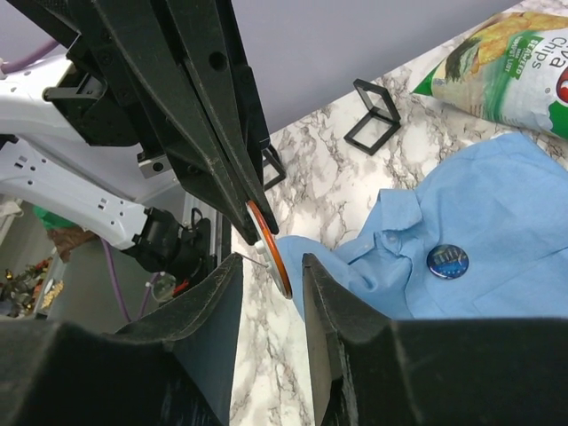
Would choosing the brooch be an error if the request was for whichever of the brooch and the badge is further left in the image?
yes

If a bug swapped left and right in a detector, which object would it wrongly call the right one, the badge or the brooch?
the badge

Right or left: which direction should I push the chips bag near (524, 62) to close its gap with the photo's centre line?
left

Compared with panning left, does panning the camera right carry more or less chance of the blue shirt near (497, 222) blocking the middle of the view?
more

